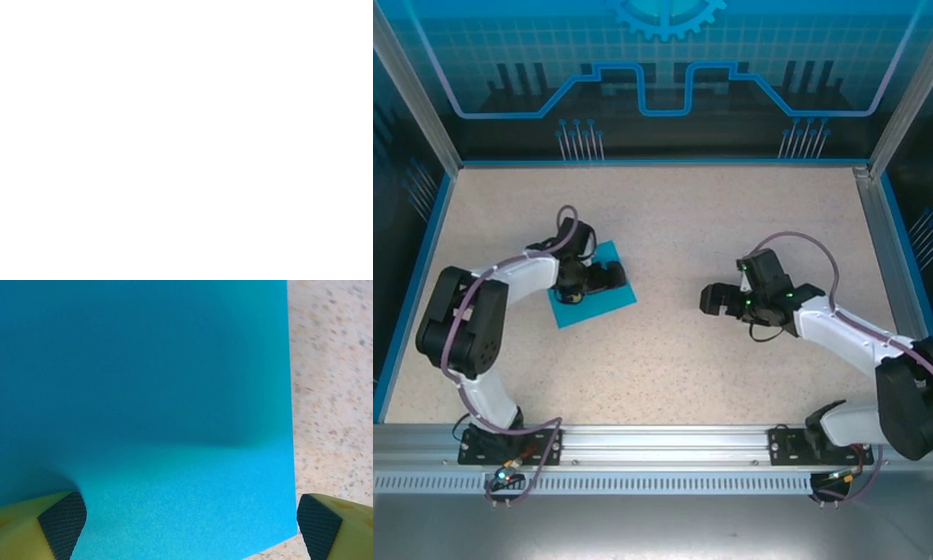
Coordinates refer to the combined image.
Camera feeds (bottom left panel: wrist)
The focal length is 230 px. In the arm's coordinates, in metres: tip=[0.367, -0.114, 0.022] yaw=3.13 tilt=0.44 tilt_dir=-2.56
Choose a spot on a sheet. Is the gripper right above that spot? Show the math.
Sheet: at (146, 397)
Spot straight below the gripper: (178, 486)
Gap right in the picture ~ -0.012 m
Gap up in the picture ~ 0.043 m
Picture right, in the arm's axes = (cos(yaw), sin(yaw)) = (cos(3.13), sin(3.13)) = (-1.000, 0.012)
Picture up, in the arm's axes = (-sin(yaw), cos(yaw)) = (-0.012, -1.000)
Move = gap right * picture right + gap up * picture up = -0.012 * (-1.000, 0.012) + 0.043 * (-0.012, -1.000) = (0.011, -0.043) m
New position = tip + move = (0.367, -0.114) + (0.011, -0.043) = (0.378, -0.157) m
Distance to move = sqrt(0.011**2 + (-0.043)**2) = 0.044 m
Lined up (within 0.02 m)? 0.044 >= 0.02, so no
